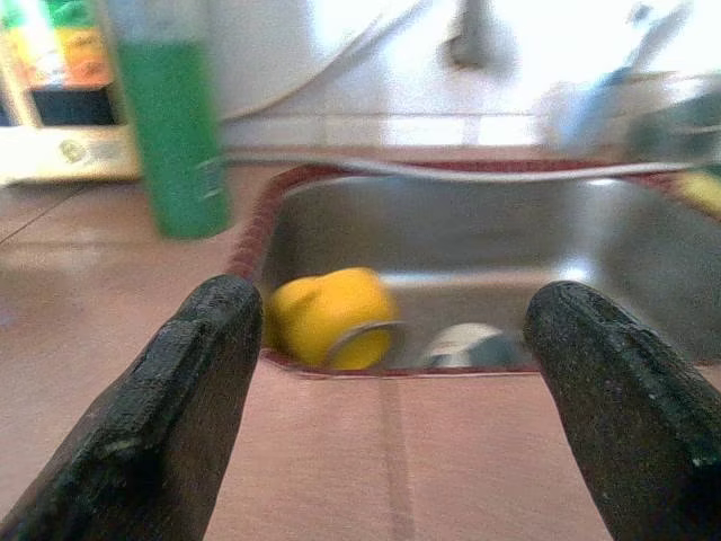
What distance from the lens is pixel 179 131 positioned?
29.6 centimetres

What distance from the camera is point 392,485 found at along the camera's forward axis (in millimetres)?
171

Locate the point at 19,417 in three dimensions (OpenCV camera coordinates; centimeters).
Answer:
(-15.0, 6.6, 19.8)

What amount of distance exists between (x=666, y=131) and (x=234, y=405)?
0.523 meters

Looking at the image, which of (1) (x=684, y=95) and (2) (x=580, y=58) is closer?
(1) (x=684, y=95)

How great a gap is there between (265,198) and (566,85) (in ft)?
1.174

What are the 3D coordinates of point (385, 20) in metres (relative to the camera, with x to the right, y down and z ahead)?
(0.024, -0.266, 0.492)

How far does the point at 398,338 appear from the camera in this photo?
421mm

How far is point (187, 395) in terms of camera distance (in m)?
0.065

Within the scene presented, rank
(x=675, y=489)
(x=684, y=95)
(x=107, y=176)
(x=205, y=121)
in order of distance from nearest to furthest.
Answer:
(x=675, y=489) → (x=205, y=121) → (x=107, y=176) → (x=684, y=95)

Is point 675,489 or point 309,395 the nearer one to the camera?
point 675,489

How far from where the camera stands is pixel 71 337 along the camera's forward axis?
0.244 m

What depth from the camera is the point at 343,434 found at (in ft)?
0.624

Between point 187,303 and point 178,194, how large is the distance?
25.8cm

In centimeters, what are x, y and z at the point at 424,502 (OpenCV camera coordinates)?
(2.2, 8.5, 16.5)

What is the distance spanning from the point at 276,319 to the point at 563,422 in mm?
306

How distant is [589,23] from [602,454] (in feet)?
1.848

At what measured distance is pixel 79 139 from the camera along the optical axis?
0.369 metres

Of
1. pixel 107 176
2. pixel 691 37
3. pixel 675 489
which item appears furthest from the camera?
pixel 691 37

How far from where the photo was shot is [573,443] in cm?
8.4

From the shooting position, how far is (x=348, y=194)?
494 millimetres

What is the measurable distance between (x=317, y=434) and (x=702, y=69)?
61.6 centimetres
